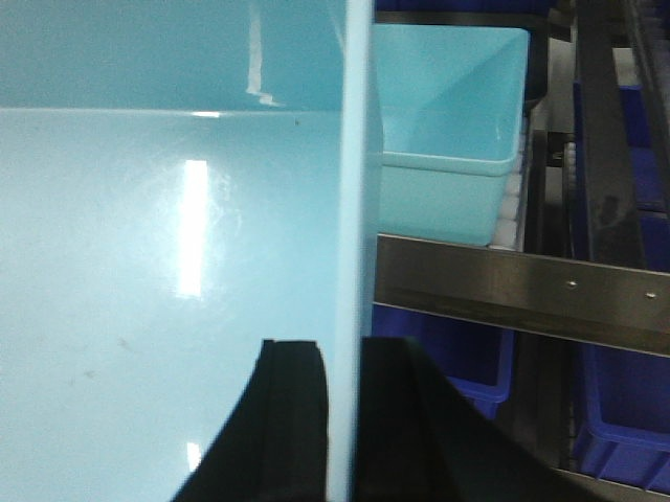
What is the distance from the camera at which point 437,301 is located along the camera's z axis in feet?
1.685

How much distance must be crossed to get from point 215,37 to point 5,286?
0.453ft

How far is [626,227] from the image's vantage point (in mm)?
438

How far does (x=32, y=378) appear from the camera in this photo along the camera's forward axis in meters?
0.212

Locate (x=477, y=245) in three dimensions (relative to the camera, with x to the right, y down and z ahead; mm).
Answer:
(130, 10, 477)

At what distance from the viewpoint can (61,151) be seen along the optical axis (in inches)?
9.12

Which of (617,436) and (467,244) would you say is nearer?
(467,244)

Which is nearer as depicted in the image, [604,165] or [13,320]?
[13,320]

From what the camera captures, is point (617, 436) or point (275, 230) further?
point (617, 436)

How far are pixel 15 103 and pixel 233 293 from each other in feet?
0.443

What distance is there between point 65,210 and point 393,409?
0.191 m

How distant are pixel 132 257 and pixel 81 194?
0.122 feet

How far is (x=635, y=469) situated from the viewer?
73.8 cm

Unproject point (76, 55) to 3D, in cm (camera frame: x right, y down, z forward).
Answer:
(-10.1, -7.0, 20.5)

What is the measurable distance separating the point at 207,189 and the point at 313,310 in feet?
0.228

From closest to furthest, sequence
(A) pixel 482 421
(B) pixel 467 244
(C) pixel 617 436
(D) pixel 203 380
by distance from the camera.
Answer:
1. (A) pixel 482 421
2. (D) pixel 203 380
3. (B) pixel 467 244
4. (C) pixel 617 436

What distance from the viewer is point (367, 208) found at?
0.109 m

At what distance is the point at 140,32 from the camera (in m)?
0.193

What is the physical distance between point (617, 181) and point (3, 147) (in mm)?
461

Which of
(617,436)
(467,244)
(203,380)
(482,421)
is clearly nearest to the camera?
(482,421)

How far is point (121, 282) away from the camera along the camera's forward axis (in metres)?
0.218

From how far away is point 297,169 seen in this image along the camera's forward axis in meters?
0.218

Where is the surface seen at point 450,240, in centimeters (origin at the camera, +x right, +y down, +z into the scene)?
(10.8, 0.5, 48.8)
